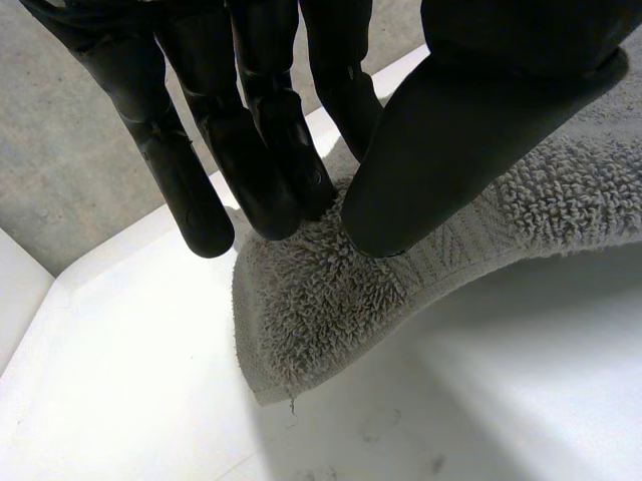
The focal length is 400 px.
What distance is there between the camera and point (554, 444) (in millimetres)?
123

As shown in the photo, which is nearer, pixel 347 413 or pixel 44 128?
pixel 347 413

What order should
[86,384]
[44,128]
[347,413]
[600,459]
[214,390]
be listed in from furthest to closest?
[44,128], [86,384], [214,390], [347,413], [600,459]

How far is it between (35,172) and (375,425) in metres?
0.625

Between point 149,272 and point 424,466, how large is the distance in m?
0.357

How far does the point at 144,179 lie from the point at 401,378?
22.62 inches

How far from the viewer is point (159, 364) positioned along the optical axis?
0.270m

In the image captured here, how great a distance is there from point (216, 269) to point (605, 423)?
0.286m

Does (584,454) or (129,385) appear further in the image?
(129,385)

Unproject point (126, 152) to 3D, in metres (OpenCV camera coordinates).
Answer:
(-0.298, -0.140, 0.599)

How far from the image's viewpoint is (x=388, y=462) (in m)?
0.142

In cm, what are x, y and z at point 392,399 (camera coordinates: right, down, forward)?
(2.9, 6.4, 16.1)

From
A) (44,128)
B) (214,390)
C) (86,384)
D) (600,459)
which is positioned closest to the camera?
(600,459)

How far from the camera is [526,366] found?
0.147 metres

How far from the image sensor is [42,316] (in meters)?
0.486

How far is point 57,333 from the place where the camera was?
0.416 meters

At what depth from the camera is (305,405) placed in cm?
18.0

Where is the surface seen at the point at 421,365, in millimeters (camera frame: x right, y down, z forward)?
(42, 52, 167)

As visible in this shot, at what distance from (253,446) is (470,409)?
0.097 m

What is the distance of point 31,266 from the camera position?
0.574 m

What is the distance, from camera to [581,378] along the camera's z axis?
0.442ft

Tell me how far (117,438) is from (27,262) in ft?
1.533

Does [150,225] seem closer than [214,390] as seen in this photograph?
No
